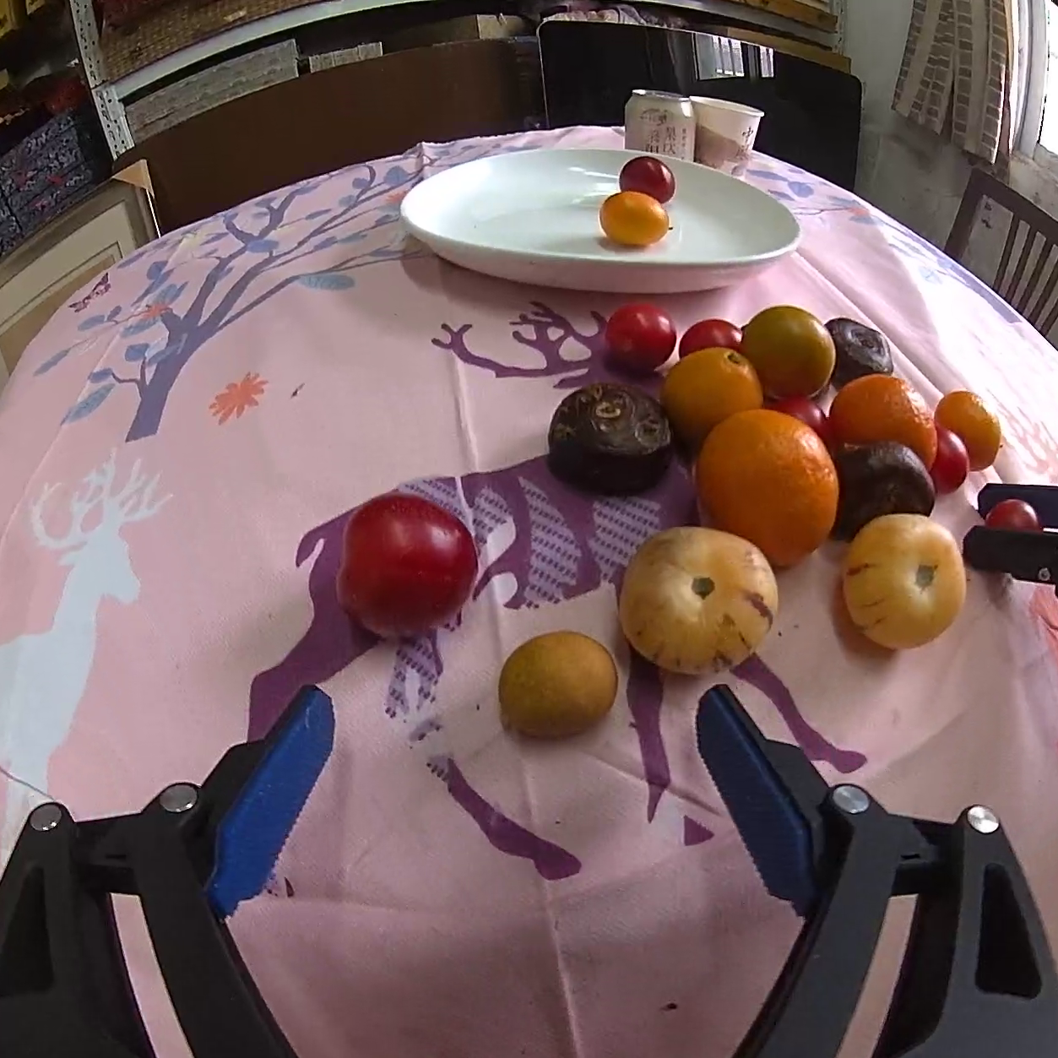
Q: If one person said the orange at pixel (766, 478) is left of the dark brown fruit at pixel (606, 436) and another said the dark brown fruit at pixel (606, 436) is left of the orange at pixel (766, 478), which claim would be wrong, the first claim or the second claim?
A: the first claim
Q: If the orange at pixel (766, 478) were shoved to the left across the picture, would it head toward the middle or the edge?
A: the middle
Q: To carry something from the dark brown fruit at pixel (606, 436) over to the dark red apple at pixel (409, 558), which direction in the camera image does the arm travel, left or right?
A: left
